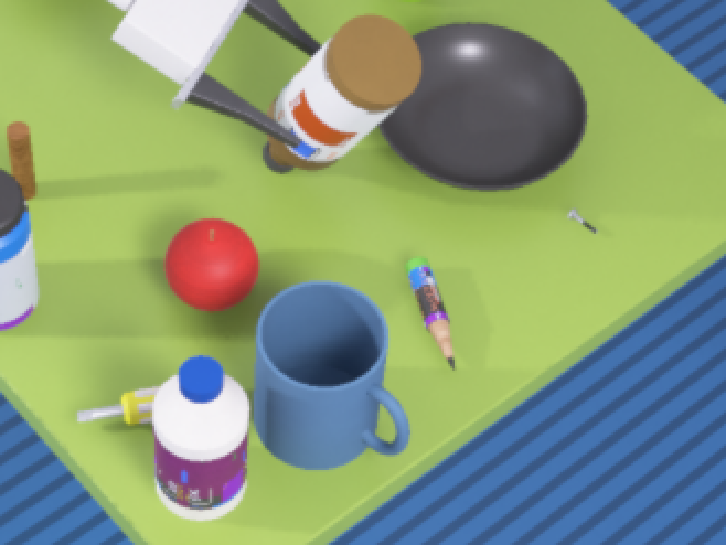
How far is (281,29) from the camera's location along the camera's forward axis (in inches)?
59.30

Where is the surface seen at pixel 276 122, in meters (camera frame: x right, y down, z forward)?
(-0.064, -0.111, 1.481)

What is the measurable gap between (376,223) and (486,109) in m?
0.152

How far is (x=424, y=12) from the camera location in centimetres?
171.2

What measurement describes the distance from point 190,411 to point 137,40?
0.299m

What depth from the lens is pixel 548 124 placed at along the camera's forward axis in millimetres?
1635

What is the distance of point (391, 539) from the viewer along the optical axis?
2.390 metres

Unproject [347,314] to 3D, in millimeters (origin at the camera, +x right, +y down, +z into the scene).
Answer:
(-11, 30, 1429)

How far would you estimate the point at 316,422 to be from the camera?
1.389m

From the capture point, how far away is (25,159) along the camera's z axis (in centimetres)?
152.7

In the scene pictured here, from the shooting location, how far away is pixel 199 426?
1328 mm

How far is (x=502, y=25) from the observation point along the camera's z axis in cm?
171.0
